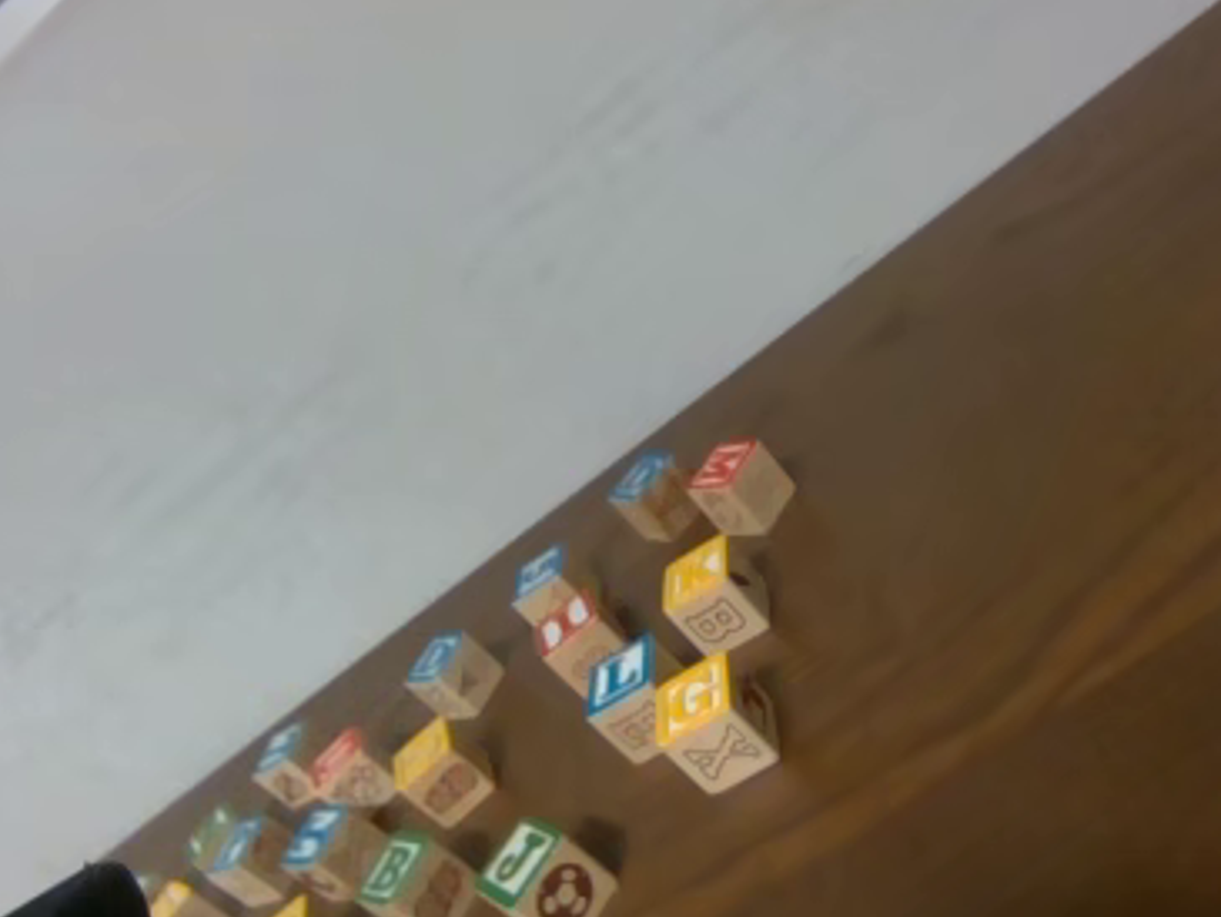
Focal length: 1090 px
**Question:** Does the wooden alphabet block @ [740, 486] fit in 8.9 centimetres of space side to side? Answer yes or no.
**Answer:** yes

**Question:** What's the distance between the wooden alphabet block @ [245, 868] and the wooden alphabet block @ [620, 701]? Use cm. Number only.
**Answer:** 23.6

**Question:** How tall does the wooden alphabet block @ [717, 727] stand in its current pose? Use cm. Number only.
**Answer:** 3.0

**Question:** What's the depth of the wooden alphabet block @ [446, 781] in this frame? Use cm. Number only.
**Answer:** 45.4

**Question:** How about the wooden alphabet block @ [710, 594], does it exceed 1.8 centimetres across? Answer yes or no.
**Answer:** yes

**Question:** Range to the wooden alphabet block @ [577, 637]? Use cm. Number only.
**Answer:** 45.1

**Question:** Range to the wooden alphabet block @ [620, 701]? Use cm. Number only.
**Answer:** 39.3

